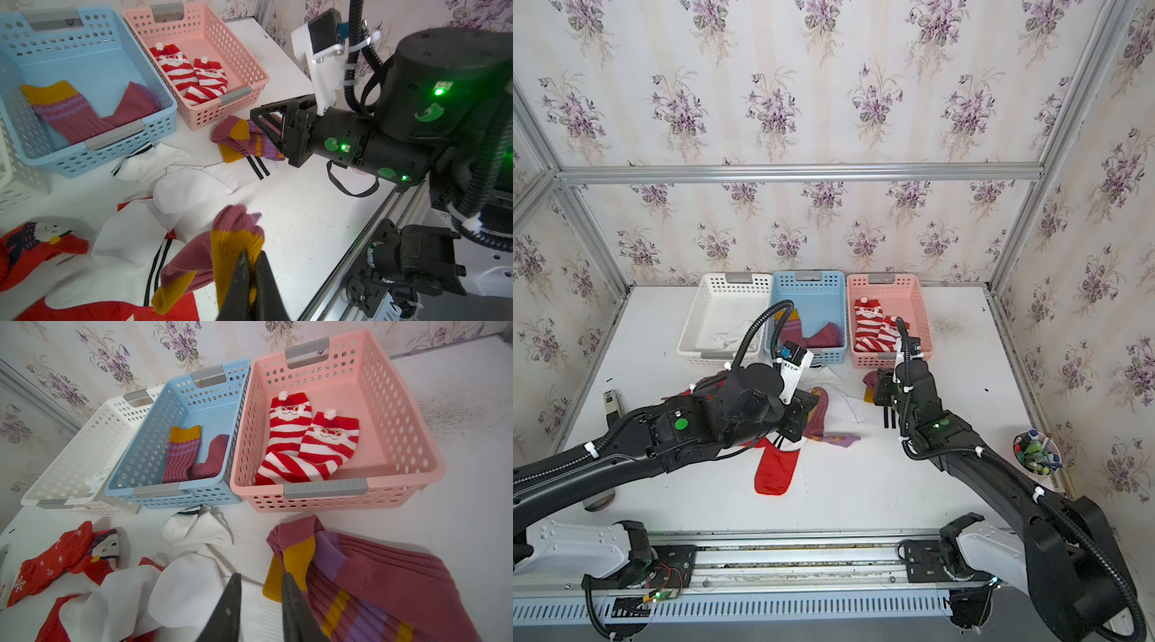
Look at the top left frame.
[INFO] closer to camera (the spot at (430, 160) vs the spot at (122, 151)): the spot at (430, 160)
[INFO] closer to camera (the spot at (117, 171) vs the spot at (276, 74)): the spot at (117, 171)
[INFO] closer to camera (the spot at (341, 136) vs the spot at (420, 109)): the spot at (420, 109)
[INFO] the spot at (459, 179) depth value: 14.0 cm
